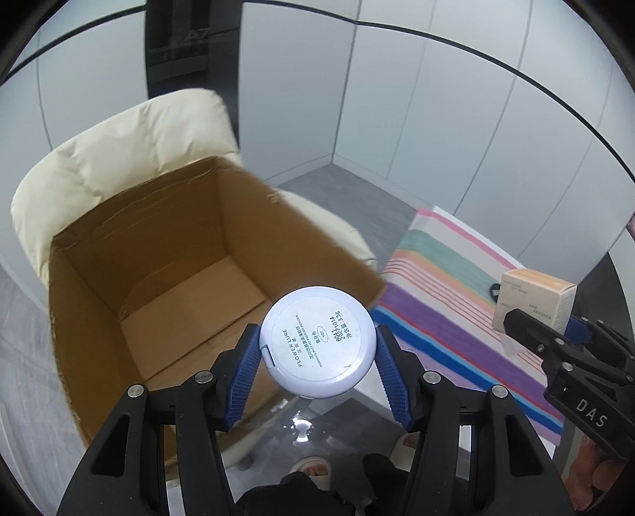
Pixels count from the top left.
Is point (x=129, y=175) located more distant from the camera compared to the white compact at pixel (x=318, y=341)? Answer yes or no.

yes

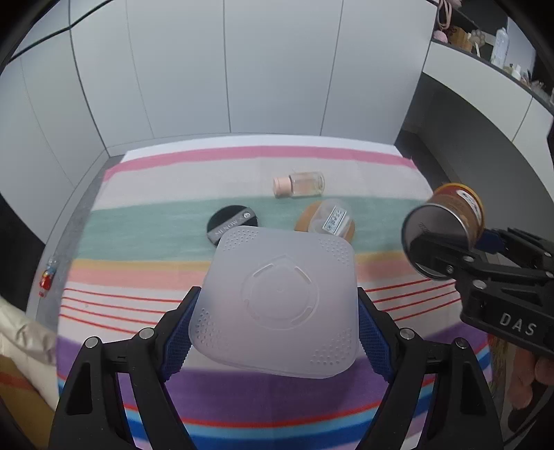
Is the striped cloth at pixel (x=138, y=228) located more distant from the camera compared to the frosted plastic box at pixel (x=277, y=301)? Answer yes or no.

yes

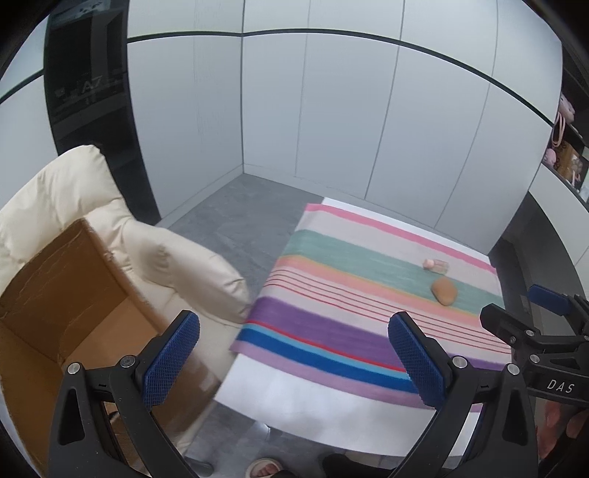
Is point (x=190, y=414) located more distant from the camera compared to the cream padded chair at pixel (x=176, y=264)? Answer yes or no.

no

